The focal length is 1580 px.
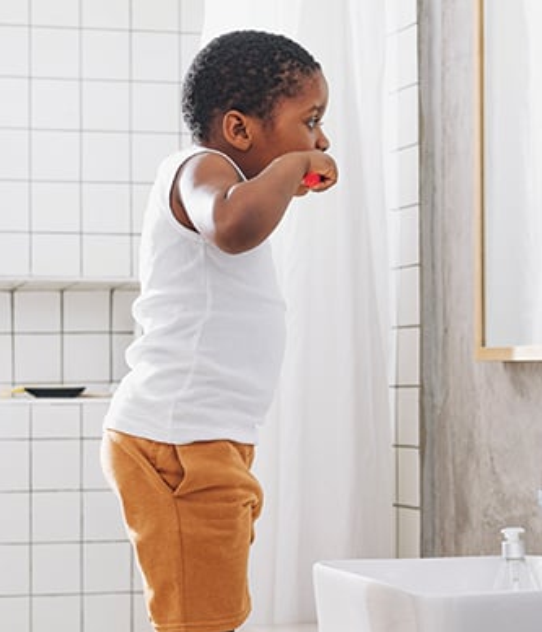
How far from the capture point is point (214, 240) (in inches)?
88.3

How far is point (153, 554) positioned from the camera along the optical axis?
224cm

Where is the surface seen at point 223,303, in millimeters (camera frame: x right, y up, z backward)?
(-69, 18, -2330)

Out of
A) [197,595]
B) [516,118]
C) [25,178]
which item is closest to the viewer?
[197,595]

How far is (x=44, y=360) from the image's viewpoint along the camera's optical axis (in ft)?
11.6

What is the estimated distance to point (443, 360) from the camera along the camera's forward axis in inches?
119

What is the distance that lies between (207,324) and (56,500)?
1125mm

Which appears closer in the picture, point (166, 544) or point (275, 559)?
point (166, 544)

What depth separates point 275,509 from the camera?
2.91 meters

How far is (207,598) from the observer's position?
224 cm

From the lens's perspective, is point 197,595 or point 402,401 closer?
point 197,595

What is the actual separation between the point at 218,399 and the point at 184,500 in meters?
0.16

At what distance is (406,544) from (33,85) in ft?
4.24

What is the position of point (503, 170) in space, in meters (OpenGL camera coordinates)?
(0.41, 0.26, -2.81)

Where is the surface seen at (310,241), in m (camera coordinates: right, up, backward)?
(0.07, 0.14, -2.96)

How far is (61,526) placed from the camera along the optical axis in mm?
3312

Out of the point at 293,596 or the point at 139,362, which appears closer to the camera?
the point at 139,362

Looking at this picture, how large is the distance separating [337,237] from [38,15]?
3.11 ft

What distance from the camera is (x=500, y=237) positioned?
2.82m

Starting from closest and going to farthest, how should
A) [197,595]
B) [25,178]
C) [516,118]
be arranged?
[197,595]
[516,118]
[25,178]

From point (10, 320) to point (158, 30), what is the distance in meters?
0.72

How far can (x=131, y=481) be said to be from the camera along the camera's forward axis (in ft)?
7.48

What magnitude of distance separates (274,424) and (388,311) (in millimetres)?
317
